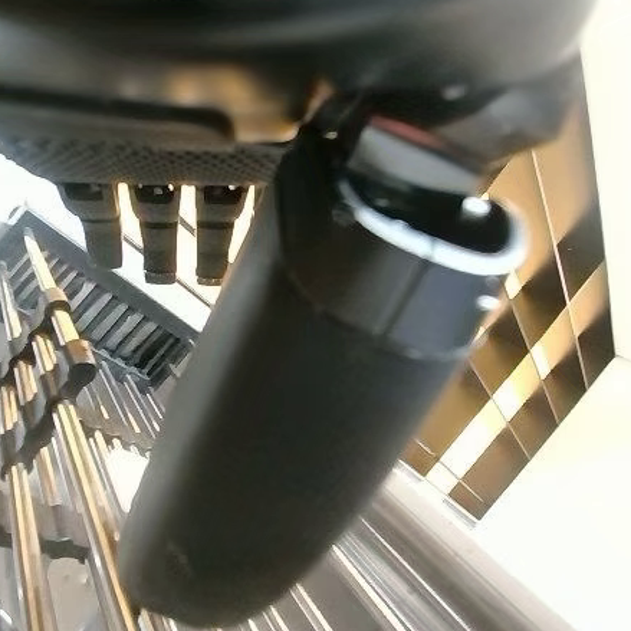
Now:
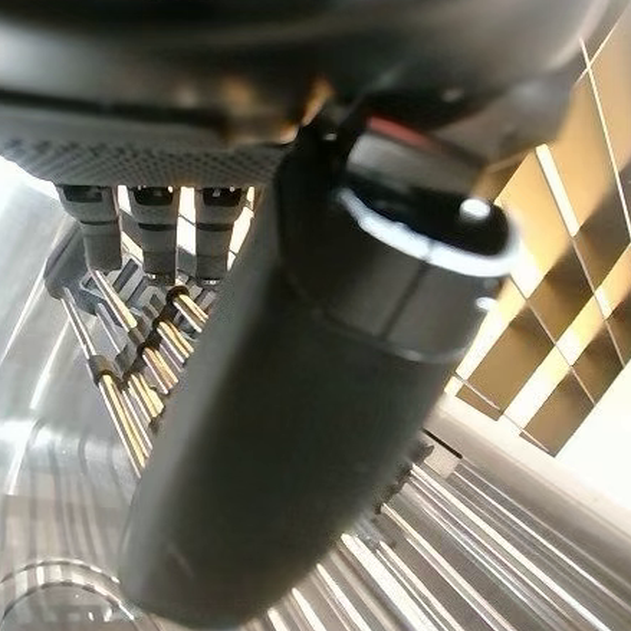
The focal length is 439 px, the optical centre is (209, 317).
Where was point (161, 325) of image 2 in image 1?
[36, 337]
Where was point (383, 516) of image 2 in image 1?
hidden
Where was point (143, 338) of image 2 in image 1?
[18, 350]
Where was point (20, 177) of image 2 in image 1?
out of view
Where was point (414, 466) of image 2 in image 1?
hidden
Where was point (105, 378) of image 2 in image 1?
out of view
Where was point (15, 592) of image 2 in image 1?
out of view
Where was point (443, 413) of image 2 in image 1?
hidden
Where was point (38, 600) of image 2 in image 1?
out of view
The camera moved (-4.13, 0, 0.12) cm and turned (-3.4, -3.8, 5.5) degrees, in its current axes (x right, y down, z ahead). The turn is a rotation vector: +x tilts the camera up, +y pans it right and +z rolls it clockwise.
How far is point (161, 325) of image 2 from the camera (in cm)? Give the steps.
Match in image 1: (36, 337)
Lens distortion: small
Corrected for the turn = (36, 337) rotated by (3.4, 3.8, -5.5) degrees = (70, 326)
Shift in x = 70 - 161 = -91 px
Pixels from centre = 70 - 209 = -139 px
Depth = (focal length * move right - pixels from centre * move ahead) / shift = (439 * (-4.13) - (-139) * 0.12) / (-91) = (-1813.07 - (-16.68)) / (-91) = -1796.39 / (-91) = 19.7 cm
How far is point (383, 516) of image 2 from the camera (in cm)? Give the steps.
Match in image 1: hidden, so can't triangulate
Depth by eye ≈ 27.7 cm
